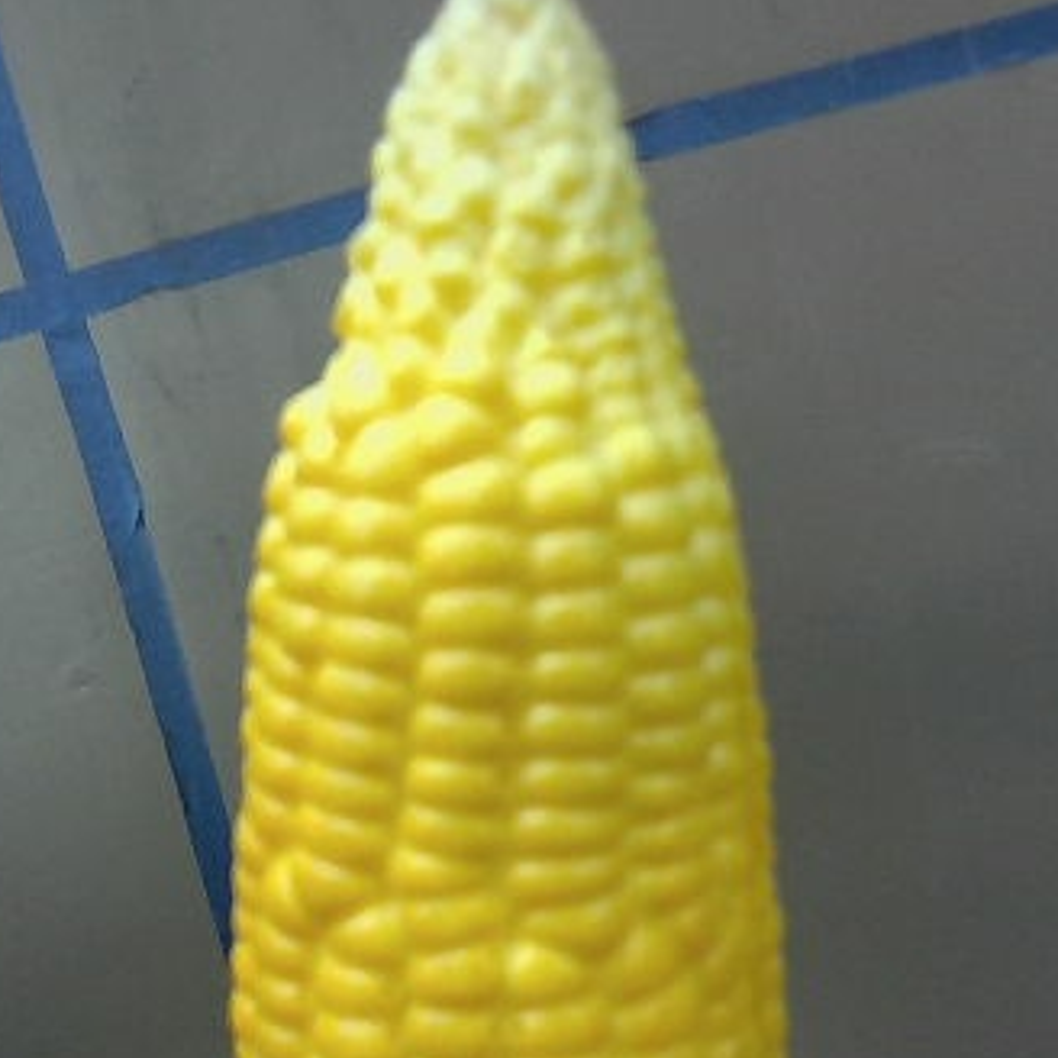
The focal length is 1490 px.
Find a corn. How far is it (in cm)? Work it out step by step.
Position in the image: (504, 1011)
Edge pixels: (246, 712), (759, 712)
Apparent size = 759 - 246 = 513 px
Real size: about 3.8 cm
Distance from the camera = focal length * real size / apparent size = 1490 * 3.8 / 513 = 11.0 cm
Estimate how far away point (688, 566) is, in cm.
10.3
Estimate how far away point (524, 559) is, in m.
0.100
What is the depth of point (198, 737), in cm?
34.3
